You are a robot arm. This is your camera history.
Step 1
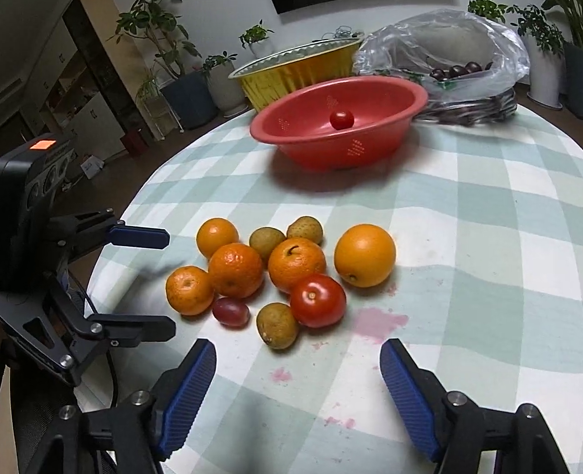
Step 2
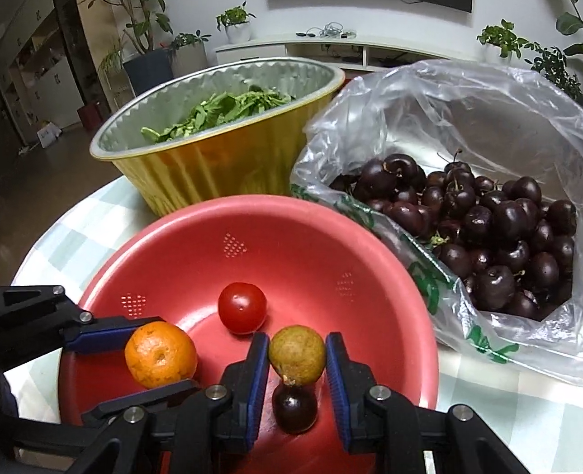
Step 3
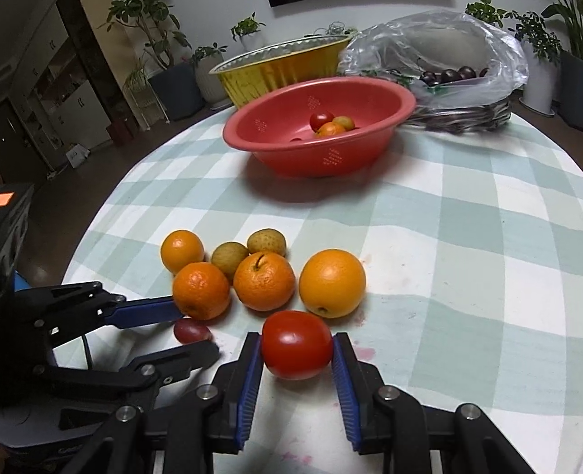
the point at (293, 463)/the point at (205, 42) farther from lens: the point at (205, 42)
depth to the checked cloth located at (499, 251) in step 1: 15.3 cm
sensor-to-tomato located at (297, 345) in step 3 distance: 10.3 cm
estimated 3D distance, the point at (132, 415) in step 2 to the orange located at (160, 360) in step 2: 5.3 cm
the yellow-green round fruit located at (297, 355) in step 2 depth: 10.2 cm
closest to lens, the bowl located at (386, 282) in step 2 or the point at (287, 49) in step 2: the bowl located at (386, 282) in step 2
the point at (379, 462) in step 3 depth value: 9.4 cm
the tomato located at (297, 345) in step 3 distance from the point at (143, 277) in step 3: 18.8 cm
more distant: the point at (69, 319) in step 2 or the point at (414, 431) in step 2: the point at (69, 319) in step 2
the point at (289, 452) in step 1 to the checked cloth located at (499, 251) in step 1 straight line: 18.4 cm
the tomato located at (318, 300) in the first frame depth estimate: 14.2 cm
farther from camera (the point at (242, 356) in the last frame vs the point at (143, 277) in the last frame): the point at (143, 277) in the last frame
